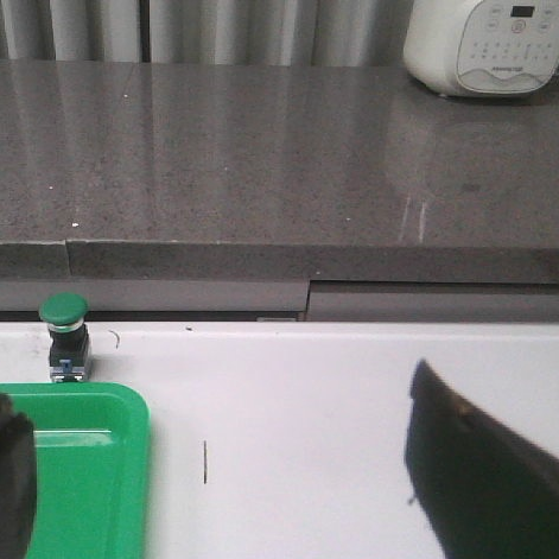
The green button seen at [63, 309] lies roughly 14.6 inches from the fingertips.
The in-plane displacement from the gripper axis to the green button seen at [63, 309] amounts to 4.7 inches left and 4.8 inches down.
